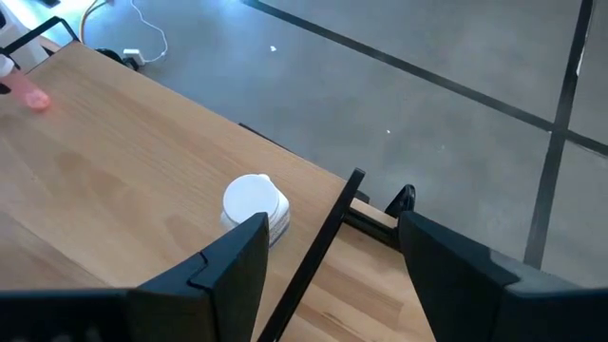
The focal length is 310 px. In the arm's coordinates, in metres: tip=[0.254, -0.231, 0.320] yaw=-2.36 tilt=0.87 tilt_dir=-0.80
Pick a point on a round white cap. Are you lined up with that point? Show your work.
Round white cap: at (252, 194)
Spot straight below the gripper: (312, 311)
Error right in the picture ≈ -0.050 m
Error up in the picture ≈ 0.056 m
Picture right, in the arm's axes = (cos(yaw), sin(yaw)) = (cos(-2.36), sin(-2.36)) = (-0.710, -0.704)
Picture up, in the arm's axes = (-sin(yaw), cos(yaw)) = (0.704, -0.710)
Move = error right × picture right + error up × picture up = -0.050 × (-0.710, -0.704) + 0.056 × (0.704, -0.710) = (0.075, -0.005) m
New position = tip + move = (0.254, -0.231) + (0.075, -0.005) = (0.329, -0.236) m
Distance to move = √(0.075² + (-0.005)²) = 0.075 m
Lined up (within 0.02 m)? 0.075 ≥ 0.02, so no
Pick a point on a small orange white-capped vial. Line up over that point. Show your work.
Small orange white-capped vial: at (26, 90)
Spot straight below the gripper: (312, 311)
Error right in the picture ≈ -0.308 m
Error up in the picture ≈ 0.192 m
Picture right, in the arm's axes = (cos(yaw), sin(yaw)) = (cos(-2.36), sin(-2.36)) = (-0.710, -0.704)
Picture up, in the arm's axes = (-sin(yaw), cos(yaw)) = (0.704, -0.710)
Move = error right × picture right + error up × picture up = -0.308 × (-0.710, -0.704) + 0.192 × (0.704, -0.710) = (0.354, 0.081) m
New position = tip + move = (0.254, -0.231) + (0.354, 0.081) = (0.608, -0.150) m
Distance to move = √(0.354² + 0.081²) = 0.363 m
Already lined up (within 0.02 m)? 0.363 ≥ 0.02, so no
